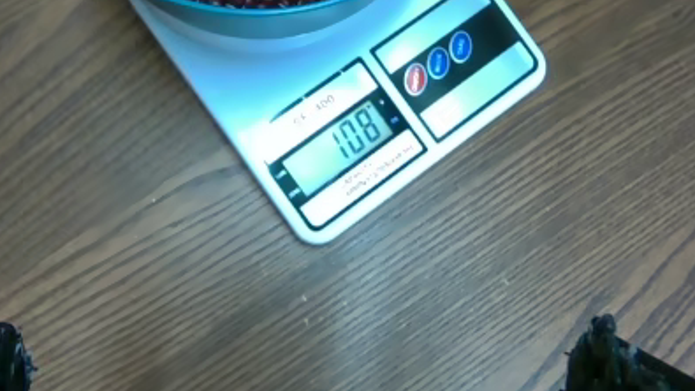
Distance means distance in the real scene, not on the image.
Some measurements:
Straight-line distance, the spot at column 669, row 326 to the spot at column 395, row 379: 14 cm.
Going straight from the spot at column 565, row 94 to the spot at column 472, row 39 covers 6 cm.
The spot at column 227, row 390 has a depth from the camera of 27 cm.
